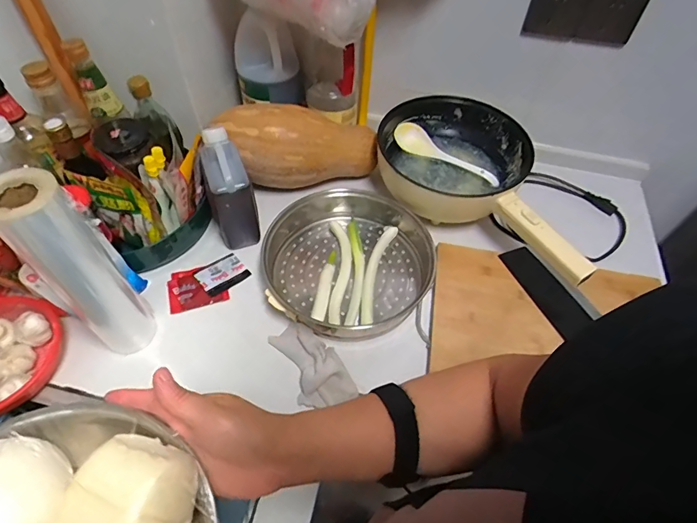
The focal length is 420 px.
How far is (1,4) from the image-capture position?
0.604 meters

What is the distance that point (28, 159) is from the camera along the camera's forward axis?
1.918ft

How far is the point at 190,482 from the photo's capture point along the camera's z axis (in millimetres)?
308

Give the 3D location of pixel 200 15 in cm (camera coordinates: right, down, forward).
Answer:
(-24.5, -40.8, 69.8)

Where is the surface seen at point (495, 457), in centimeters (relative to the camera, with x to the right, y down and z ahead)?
(12.0, 15.9, 34.2)

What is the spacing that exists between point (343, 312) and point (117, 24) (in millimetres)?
560

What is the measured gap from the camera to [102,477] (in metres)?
0.287

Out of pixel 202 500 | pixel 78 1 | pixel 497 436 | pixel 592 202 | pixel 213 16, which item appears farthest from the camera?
pixel 592 202

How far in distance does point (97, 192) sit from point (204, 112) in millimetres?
249

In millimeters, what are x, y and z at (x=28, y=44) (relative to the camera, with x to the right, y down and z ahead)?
(-489, -332, 643)

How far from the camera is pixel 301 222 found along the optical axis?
0.791 meters

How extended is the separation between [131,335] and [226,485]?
378mm

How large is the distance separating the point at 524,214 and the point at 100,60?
73.1cm

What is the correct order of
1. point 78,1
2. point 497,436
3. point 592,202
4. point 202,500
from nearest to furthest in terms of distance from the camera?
point 202,500
point 497,436
point 78,1
point 592,202

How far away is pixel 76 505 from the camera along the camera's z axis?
281 millimetres

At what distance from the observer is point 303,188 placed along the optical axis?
779mm

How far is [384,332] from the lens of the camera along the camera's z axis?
0.643 meters

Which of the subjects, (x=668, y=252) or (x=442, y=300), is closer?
(x=442, y=300)

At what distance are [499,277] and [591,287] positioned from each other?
0.493ft

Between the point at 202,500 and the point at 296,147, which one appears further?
the point at 296,147

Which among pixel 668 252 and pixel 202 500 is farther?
pixel 668 252

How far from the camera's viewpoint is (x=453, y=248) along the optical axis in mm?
736

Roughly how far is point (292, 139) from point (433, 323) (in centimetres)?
39.1
